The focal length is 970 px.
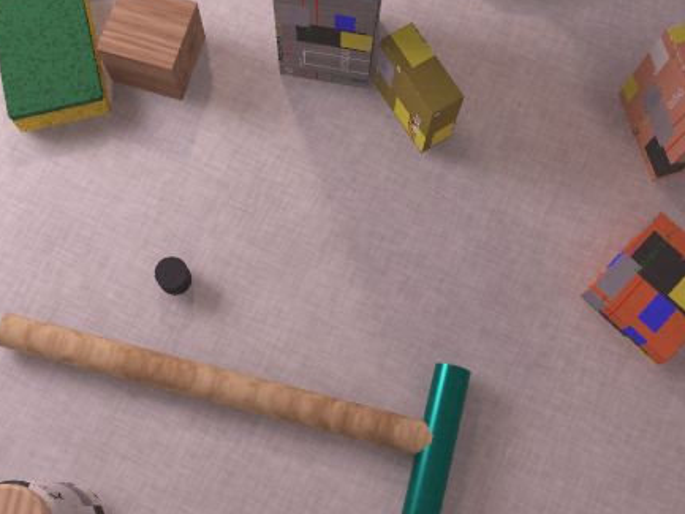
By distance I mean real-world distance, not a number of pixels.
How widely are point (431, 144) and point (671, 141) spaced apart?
0.596 ft

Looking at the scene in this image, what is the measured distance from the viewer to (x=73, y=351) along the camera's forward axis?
2.322 feet

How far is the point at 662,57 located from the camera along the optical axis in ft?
2.284

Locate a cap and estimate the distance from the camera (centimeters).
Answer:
(173, 275), 72.3 centimeters

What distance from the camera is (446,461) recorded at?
69.7cm

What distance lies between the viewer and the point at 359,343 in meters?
0.739

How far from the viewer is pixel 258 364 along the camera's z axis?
2.406 ft

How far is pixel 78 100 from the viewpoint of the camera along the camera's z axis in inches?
29.33

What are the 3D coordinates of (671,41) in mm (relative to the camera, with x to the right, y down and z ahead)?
(232, -151, 675)

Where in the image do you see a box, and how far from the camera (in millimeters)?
[416,87], 700 millimeters

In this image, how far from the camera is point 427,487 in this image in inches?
27.14

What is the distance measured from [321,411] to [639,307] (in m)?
0.247

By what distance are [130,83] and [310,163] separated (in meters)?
0.159

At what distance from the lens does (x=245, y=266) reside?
2.463ft

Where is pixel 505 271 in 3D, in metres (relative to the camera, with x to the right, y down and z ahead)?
(0.126, 0.011, 0.754)
